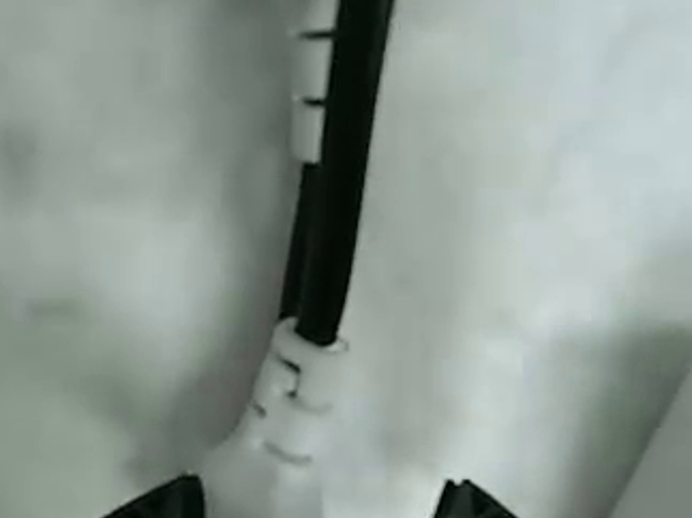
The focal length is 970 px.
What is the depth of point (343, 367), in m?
0.12
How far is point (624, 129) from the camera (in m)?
0.11
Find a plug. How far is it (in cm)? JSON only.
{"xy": [260, 480], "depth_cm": 12.3}
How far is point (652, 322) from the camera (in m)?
0.12
